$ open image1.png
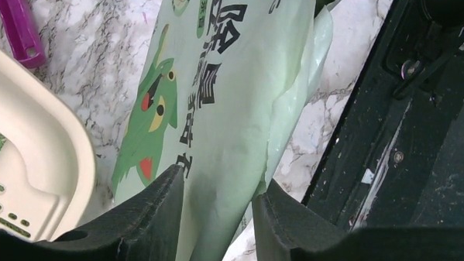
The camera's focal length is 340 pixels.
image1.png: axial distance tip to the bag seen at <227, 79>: 1.8 centimetres
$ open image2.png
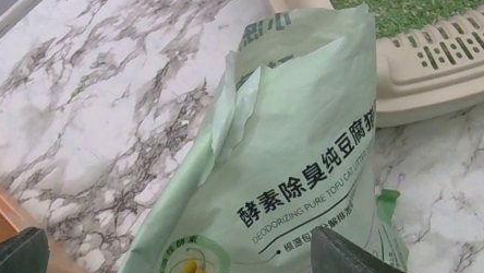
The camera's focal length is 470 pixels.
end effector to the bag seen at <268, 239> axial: 5.5 centimetres
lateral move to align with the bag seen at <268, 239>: 4.4 centimetres right
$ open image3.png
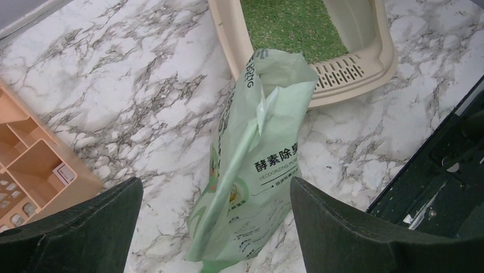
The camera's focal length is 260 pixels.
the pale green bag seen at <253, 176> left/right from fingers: 3.4 centimetres right
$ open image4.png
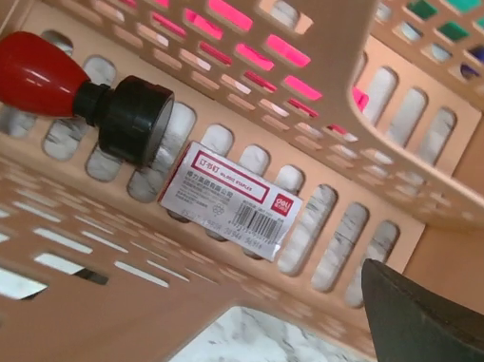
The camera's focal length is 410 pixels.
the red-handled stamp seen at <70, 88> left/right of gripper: left
